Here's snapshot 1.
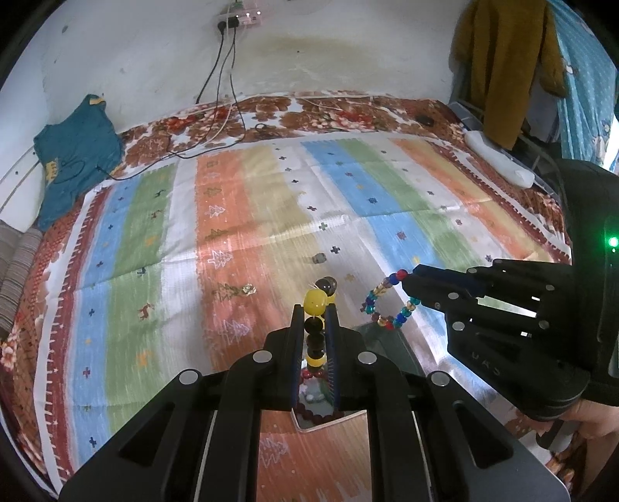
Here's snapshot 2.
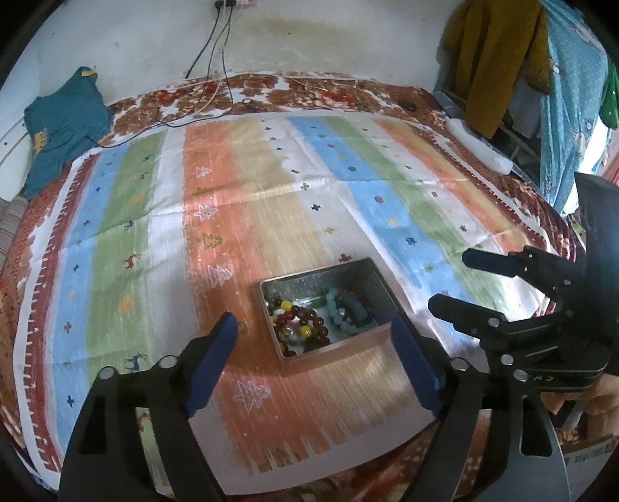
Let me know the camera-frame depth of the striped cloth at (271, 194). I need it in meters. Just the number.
0.422
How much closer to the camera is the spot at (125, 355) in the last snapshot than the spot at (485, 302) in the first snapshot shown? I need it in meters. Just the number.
0.129
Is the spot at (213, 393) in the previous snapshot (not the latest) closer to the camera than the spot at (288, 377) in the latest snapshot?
Yes
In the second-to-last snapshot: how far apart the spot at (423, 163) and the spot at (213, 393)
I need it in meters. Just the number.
0.799
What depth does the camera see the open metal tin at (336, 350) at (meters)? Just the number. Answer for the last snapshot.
0.217
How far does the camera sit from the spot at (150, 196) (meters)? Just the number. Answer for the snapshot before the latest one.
0.469
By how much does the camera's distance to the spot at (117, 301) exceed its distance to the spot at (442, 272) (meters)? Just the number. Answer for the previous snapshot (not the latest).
0.140
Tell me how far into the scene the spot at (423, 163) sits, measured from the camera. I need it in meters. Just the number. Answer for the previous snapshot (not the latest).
0.672
